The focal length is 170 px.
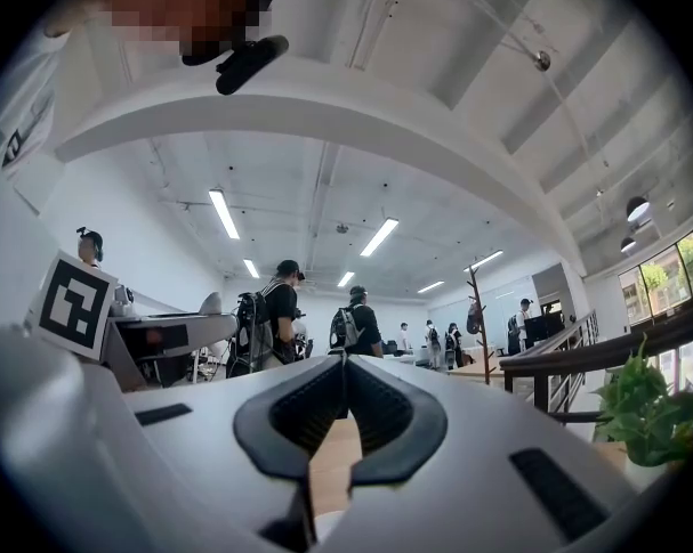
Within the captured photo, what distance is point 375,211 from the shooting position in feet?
11.390

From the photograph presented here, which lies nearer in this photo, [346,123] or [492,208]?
[346,123]

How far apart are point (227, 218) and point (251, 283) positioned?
3810mm

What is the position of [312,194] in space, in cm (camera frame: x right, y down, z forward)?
(-60.2, -145.0, 282.6)

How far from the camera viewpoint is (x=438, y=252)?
4.956m

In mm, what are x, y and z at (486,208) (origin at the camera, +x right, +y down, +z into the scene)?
(3162, -1521, 3095)

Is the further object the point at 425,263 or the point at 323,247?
the point at 425,263

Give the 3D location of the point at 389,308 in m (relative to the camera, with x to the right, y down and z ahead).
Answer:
(1.620, 1.198, 6.291)

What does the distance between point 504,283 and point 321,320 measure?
599.8 cm

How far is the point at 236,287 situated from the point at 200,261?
1.766 m

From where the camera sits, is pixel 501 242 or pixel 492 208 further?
pixel 501 242

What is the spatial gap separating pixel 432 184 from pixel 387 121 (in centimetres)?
255.4

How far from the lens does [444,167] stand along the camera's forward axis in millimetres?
954

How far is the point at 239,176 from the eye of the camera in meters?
2.300

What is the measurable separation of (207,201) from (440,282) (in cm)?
711.0

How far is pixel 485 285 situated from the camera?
473.0 cm

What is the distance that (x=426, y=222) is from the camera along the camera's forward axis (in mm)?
3751

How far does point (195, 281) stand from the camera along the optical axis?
151.07 inches

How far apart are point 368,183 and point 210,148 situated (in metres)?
2.591

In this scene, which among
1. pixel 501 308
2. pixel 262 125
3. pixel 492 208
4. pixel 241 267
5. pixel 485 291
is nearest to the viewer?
pixel 262 125

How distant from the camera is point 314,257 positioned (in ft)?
16.432

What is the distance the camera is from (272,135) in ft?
5.802

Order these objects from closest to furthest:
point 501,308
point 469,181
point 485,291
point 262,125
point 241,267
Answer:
point 262,125
point 469,181
point 501,308
point 485,291
point 241,267
